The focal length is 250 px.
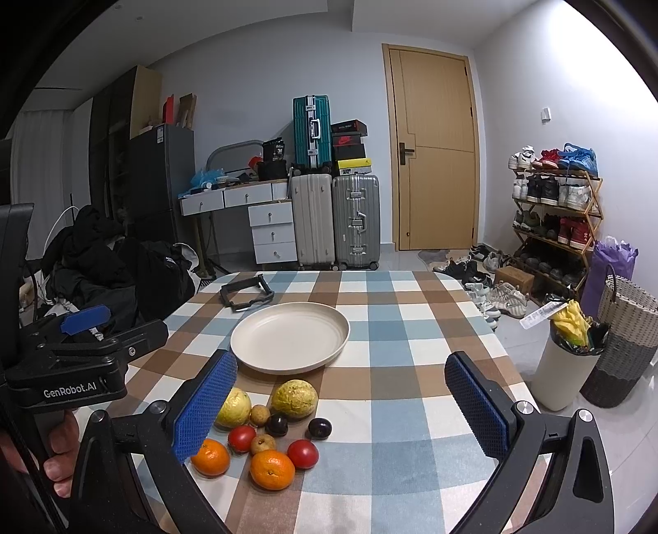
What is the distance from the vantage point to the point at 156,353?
36.4cm

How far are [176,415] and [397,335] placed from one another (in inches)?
15.17

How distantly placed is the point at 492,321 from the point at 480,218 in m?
1.611

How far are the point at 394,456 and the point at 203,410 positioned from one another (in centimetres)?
21.4

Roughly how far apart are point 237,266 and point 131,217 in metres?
1.214

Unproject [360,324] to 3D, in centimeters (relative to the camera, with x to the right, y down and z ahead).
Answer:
(3.6, 7.2, 45.5)

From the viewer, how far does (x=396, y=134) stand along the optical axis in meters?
1.995

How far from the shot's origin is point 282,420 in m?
0.241

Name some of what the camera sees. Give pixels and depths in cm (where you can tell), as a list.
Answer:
- cream plate (289, 338): 41.5 cm
- white bin (566, 366)

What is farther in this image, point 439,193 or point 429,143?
point 439,193

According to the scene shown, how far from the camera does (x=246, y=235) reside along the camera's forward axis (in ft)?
7.565

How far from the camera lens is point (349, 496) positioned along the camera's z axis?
0.560 feet

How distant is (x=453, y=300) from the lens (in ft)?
1.701

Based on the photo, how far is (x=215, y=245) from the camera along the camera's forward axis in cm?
227.1

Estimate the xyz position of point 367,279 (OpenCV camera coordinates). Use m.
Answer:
(0.070, -0.012, 0.650)

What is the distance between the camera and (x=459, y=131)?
1.956 m

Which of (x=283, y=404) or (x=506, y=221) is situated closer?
(x=283, y=404)
